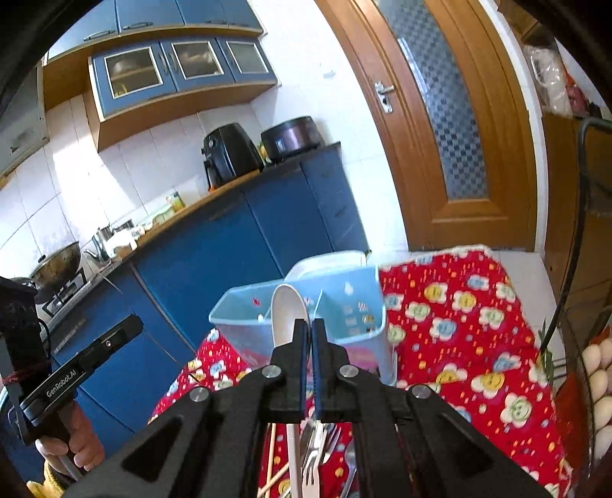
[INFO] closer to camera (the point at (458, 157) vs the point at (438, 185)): The point at (458, 157).
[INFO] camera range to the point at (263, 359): 25.4cm.
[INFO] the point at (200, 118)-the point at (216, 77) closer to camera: The point at (216, 77).
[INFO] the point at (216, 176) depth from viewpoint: 99.8cm.
